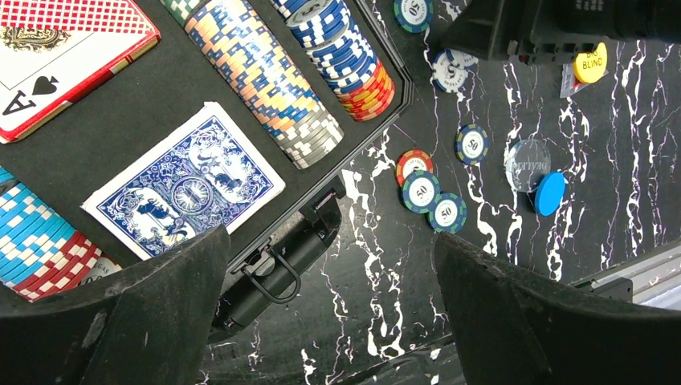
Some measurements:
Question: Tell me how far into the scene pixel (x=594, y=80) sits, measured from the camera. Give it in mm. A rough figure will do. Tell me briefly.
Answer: 378 millimeters or so.

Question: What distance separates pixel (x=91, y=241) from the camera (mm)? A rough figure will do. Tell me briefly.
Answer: 188 millimeters or so.

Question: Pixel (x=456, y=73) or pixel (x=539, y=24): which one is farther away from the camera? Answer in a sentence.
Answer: I think pixel (x=456, y=73).

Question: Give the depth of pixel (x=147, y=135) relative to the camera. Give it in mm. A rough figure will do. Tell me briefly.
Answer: About 191 millimeters.

